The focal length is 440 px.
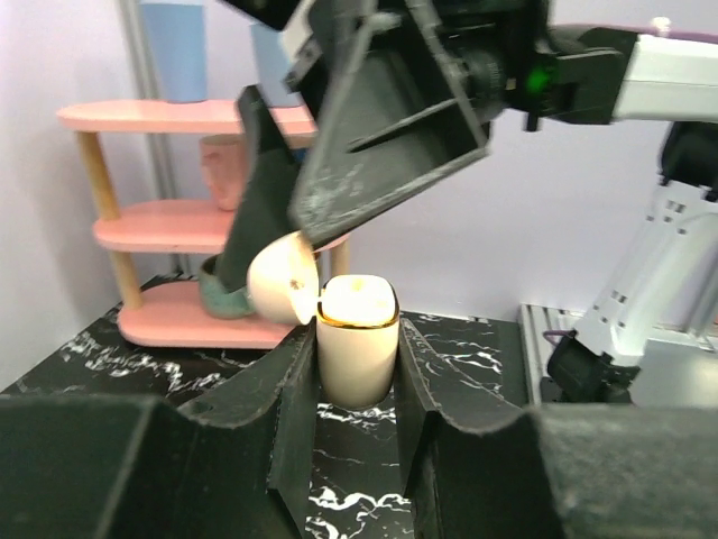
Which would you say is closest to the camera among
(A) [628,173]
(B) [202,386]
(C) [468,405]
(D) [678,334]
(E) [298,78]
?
(C) [468,405]

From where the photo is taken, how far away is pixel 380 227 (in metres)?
0.825

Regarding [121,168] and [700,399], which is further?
[121,168]

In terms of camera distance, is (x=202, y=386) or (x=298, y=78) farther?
(x=202, y=386)

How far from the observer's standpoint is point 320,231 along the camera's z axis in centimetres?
14.0

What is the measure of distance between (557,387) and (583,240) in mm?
306

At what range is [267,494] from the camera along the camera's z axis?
62mm

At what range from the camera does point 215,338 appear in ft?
2.277

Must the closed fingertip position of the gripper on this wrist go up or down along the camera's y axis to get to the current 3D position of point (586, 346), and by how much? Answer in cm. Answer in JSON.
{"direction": "down", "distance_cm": 6.3}

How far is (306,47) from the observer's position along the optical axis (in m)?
0.225

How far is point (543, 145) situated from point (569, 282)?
26.5cm

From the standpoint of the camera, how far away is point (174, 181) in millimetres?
875

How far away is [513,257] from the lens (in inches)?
31.98

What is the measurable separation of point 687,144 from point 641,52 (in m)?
0.171

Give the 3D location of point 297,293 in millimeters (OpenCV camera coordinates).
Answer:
(-17, 6, 121)

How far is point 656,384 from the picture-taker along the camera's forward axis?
0.661 meters

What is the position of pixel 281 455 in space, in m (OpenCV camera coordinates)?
(-0.013, 0.030, 0.071)

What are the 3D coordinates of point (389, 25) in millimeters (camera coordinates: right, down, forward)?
(11, -92, 161)

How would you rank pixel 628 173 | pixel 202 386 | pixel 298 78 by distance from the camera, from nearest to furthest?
pixel 298 78, pixel 202 386, pixel 628 173

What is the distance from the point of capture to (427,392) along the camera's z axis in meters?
0.085

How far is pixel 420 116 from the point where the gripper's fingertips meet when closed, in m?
0.082

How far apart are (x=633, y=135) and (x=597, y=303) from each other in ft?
1.189

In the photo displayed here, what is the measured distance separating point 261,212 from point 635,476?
0.215 m

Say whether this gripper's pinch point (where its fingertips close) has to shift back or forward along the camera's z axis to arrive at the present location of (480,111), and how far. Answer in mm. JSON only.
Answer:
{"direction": "forward", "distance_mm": 108}

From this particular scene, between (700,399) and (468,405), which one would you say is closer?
(468,405)

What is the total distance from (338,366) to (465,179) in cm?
69.9

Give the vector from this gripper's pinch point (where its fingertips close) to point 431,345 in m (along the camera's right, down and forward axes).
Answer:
(0.121, 0.101, 0.590)
